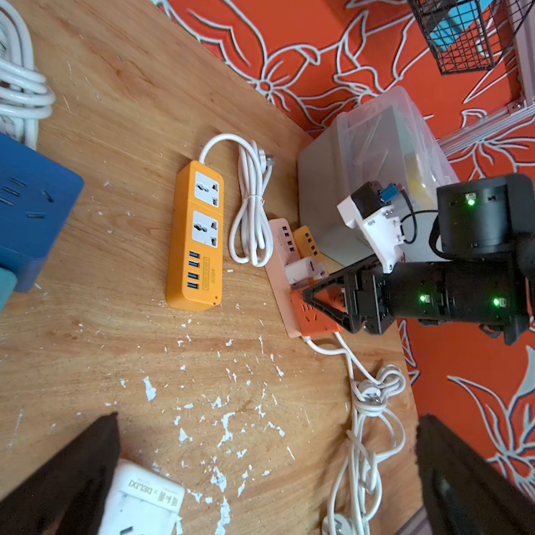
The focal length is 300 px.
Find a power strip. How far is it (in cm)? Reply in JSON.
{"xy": [195, 272], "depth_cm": 30.6}
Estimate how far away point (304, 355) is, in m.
0.441
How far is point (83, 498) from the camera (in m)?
0.082
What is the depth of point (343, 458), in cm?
43.8
